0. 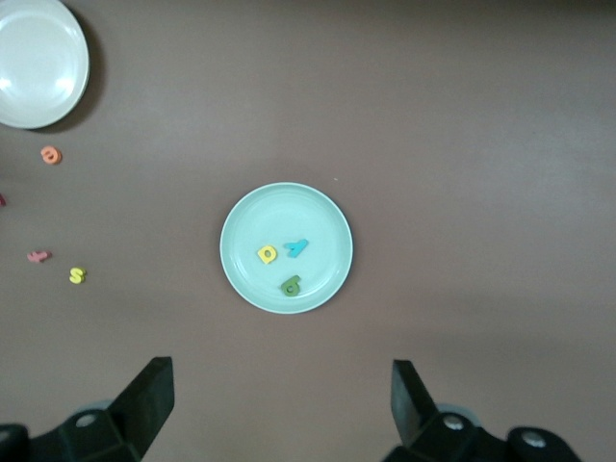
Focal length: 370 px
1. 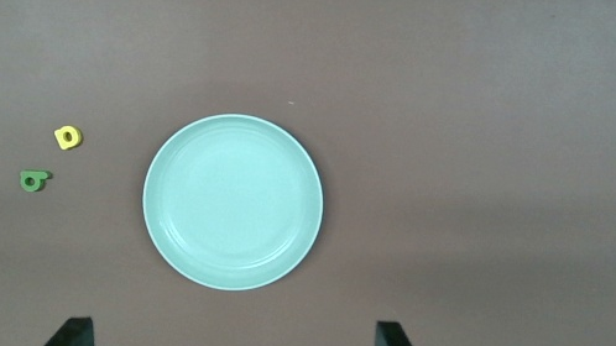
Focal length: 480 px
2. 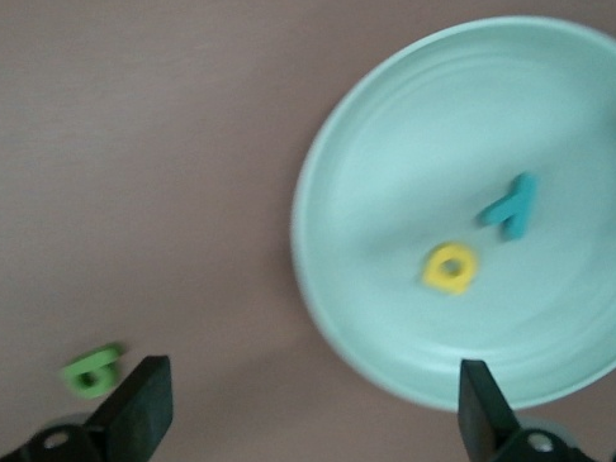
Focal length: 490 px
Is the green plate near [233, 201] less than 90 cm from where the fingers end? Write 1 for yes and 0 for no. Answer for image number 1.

1

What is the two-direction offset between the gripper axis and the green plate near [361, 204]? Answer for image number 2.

Right 1.7 cm / up 4.3 cm

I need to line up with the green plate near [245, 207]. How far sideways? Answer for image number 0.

Left 8.2 cm

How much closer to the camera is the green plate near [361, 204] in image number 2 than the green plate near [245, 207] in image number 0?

31.0 cm

